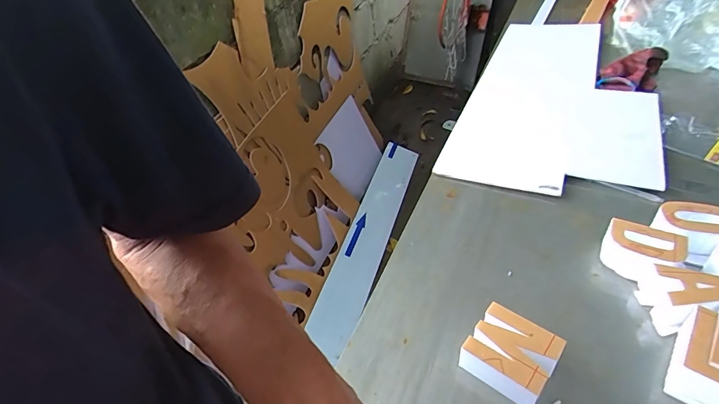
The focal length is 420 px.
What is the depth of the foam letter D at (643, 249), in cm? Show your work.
Opposite edges: (603, 237), (685, 260)
True size: about 10.7 cm
Apparent size = sqrt((685 - 603)^2 + (260 - 237)^2) = 85 px
Depth = focal length * true size / apparent size = 420 * 10.7 / 85 = 52.9 cm
